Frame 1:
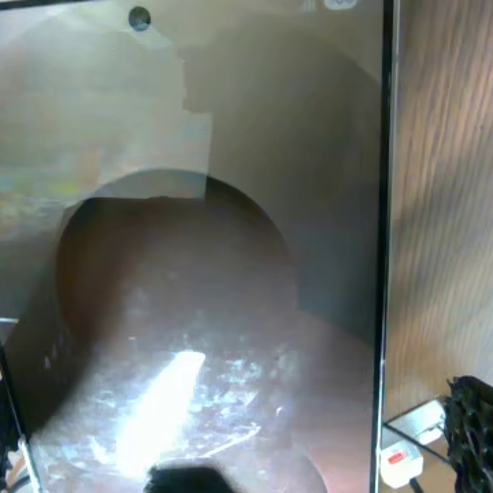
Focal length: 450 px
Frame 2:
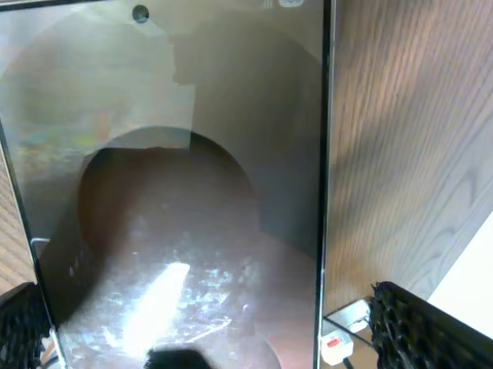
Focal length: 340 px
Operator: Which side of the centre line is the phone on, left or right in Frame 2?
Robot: left
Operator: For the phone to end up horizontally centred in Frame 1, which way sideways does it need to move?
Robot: right
